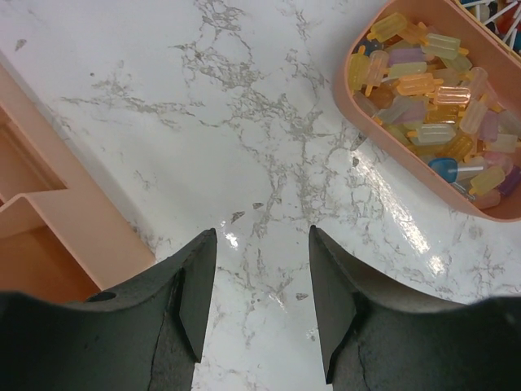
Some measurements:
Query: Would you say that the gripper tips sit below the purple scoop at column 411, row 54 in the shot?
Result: yes
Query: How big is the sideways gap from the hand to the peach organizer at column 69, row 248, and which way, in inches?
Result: left by 4.5 in
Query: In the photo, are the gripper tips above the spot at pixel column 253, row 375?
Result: yes
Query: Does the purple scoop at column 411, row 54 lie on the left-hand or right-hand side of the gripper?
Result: right
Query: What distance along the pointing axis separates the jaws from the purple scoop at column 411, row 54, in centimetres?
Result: around 16.0 cm
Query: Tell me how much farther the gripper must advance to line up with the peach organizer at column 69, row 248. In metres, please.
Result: around 0.015 m
